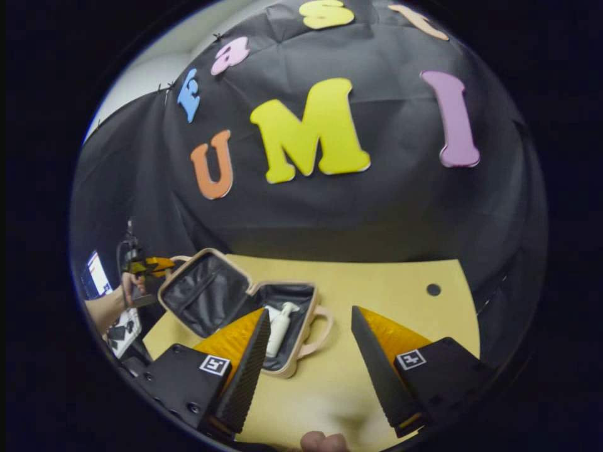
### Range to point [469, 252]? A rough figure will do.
0.56m

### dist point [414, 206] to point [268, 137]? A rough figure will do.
0.53m

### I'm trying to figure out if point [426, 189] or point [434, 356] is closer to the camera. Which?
point [434, 356]

